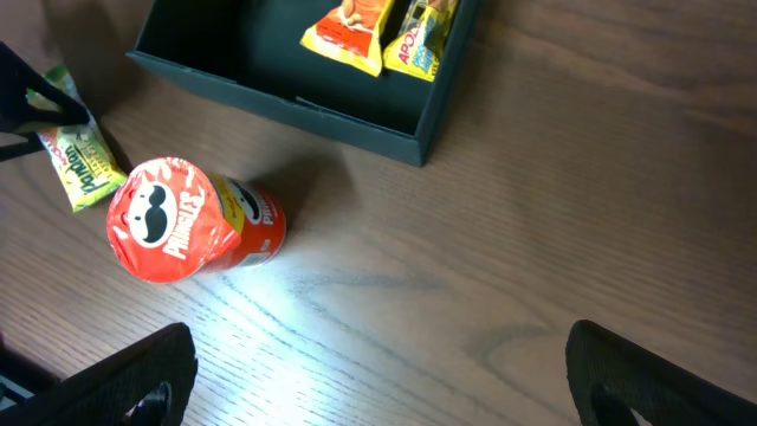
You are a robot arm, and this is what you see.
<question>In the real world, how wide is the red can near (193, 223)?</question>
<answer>I'd say 62 millimeters.</answer>
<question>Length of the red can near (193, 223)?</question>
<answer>Around 106 millimeters, longest side.</answer>
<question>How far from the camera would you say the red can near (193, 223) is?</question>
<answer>Maybe 212 millimeters.</answer>
